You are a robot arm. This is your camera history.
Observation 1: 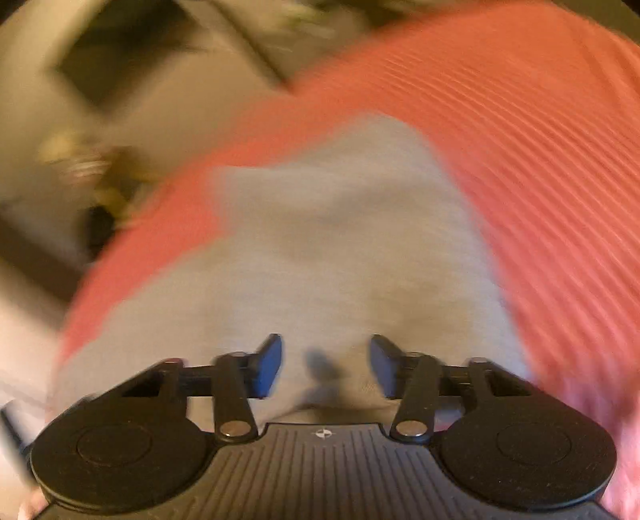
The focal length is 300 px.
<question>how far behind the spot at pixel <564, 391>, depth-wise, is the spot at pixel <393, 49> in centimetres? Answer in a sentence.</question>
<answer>The depth gap between the spot at pixel <564, 391> and the farther spot at pixel <393, 49> is 27cm.</answer>
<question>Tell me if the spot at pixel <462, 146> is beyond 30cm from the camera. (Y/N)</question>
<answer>N</answer>
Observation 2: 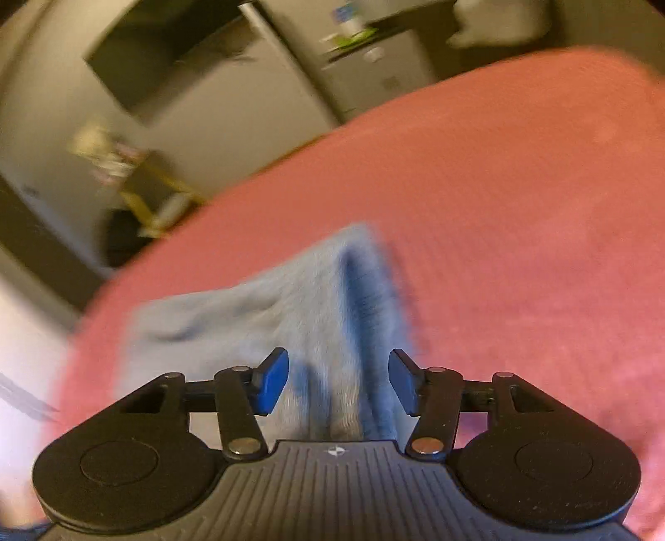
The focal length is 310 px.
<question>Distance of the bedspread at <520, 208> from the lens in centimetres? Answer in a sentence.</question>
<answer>The distance between the lens and the bedspread at <520, 208> is 24cm.</answer>
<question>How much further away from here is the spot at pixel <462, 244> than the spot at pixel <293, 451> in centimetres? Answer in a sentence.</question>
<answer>Relative to the spot at pixel <293, 451>, the spot at pixel <462, 244> is further back by 20cm.</answer>
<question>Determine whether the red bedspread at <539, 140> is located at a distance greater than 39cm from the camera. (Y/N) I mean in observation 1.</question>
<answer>N</answer>
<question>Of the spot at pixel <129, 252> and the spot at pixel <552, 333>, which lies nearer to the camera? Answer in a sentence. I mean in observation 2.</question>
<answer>Comparing the spot at pixel <129, 252> with the spot at pixel <552, 333>, the nearer to the camera is the spot at pixel <552, 333>.</answer>
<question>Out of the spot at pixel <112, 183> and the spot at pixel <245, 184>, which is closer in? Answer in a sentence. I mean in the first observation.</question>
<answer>Between the spot at pixel <112, 183> and the spot at pixel <245, 184>, the one that comes first in depth is the spot at pixel <245, 184>.</answer>
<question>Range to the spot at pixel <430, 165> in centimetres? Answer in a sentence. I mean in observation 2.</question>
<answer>From the lens, the spot at pixel <430, 165> is about 34cm away.</answer>
